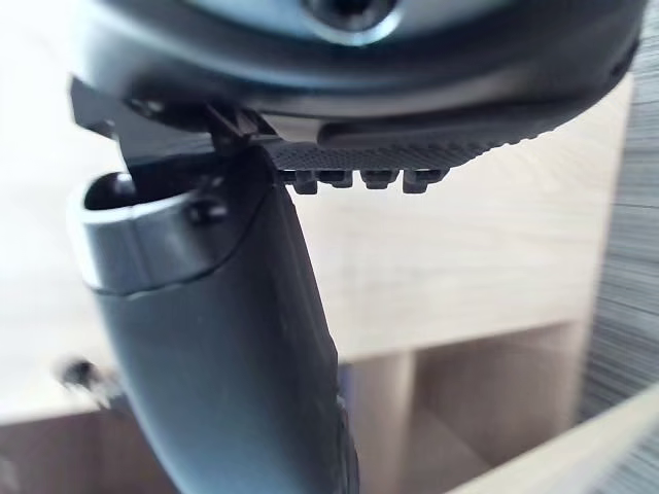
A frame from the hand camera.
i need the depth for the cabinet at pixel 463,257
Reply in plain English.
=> Somewhere near 37.0 centimeters.
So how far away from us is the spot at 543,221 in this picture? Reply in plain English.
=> It's 42.4 centimeters away.
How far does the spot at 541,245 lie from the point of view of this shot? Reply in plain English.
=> Roughly 43.0 centimeters from the viewpoint.
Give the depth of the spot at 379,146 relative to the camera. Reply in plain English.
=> Somewhere near 6.5 centimeters.
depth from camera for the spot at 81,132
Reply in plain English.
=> Looks like 23.4 centimeters.
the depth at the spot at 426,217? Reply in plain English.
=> Close to 33.9 centimeters.
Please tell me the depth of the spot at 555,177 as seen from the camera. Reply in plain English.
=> Roughly 42.2 centimeters.
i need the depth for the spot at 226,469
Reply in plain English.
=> 6.0 centimeters.
